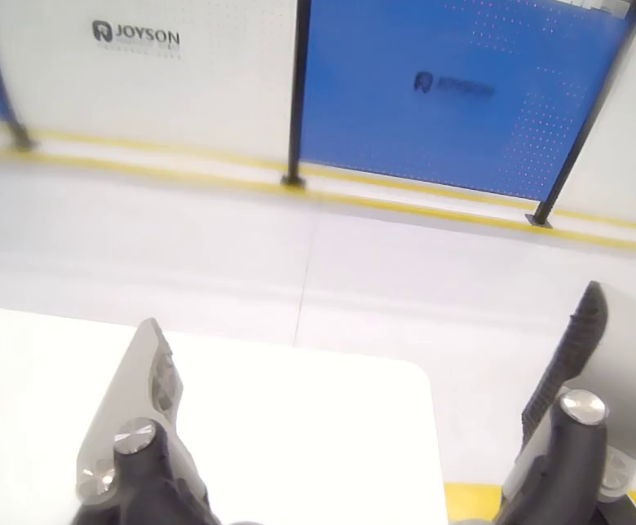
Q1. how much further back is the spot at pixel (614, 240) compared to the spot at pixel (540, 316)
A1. about 1.8 feet

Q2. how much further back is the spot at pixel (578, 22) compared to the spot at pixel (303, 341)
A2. about 1.1 feet

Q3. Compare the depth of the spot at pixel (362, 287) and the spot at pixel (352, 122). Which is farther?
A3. the spot at pixel (352, 122)

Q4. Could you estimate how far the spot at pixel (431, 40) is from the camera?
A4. about 5.9 feet

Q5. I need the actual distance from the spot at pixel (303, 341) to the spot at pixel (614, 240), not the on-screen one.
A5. about 6.3 feet

